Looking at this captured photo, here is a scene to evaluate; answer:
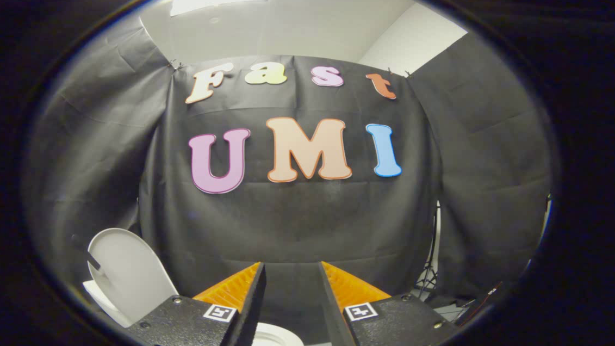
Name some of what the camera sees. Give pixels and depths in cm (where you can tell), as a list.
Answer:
- black booth wall (292, 224): 61.8 cm
- thin black stand (426, 276): 65.9 cm
- toilet lid (125, 270)

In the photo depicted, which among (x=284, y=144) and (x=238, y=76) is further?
(x=238, y=76)

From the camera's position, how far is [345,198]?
0.681 meters

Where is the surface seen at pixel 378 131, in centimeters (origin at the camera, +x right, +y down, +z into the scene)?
(35.9, -24.4, 81.0)

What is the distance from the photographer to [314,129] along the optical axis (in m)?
0.759

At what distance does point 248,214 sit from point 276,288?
0.351 meters

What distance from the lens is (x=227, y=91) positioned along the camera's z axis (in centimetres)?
79.5

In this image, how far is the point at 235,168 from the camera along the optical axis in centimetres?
65.6

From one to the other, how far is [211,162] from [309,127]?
461 millimetres

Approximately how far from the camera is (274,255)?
1.855 feet

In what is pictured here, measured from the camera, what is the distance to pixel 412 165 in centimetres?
76.0

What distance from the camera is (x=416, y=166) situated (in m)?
0.752

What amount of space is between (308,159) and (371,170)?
28.7cm

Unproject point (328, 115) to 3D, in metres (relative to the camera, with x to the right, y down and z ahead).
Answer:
(0.104, -0.320, 0.798)

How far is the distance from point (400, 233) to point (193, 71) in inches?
68.07

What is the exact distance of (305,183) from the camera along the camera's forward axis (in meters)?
0.677

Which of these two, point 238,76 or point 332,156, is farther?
point 238,76

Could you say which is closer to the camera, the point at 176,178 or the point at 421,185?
the point at 176,178
